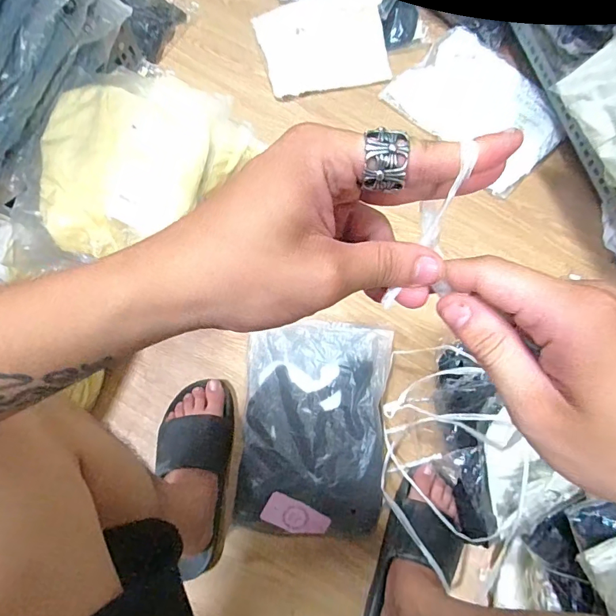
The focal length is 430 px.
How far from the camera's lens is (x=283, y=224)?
0.522 ft

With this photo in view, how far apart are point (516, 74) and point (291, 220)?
92.5 centimetres

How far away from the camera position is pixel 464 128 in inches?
32.03

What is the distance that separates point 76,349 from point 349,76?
0.877 meters

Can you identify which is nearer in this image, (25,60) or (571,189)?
(25,60)

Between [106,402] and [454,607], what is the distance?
57.5 cm

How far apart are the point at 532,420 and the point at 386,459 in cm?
52.7

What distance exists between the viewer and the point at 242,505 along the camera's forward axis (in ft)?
2.123

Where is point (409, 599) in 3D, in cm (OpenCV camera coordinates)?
(12.7, 36.6, 53.6)

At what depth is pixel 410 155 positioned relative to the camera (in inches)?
6.40

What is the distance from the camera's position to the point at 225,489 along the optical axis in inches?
26.39

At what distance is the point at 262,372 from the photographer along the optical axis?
67.4 centimetres

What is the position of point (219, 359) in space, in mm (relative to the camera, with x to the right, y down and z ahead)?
(-152, 88, 726)

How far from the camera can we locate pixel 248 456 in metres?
0.650

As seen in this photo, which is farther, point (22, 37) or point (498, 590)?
point (498, 590)

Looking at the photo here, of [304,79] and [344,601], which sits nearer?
[344,601]

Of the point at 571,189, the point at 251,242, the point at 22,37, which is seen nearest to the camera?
the point at 251,242

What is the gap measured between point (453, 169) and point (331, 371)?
0.518 meters

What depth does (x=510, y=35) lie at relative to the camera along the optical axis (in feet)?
2.751

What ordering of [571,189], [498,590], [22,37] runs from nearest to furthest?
1. [22,37]
2. [498,590]
3. [571,189]

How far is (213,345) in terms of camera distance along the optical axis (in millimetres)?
731

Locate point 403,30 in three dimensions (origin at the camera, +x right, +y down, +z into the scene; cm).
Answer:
(19.7, -57.0, 87.5)

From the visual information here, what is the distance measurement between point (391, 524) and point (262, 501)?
19.9 cm
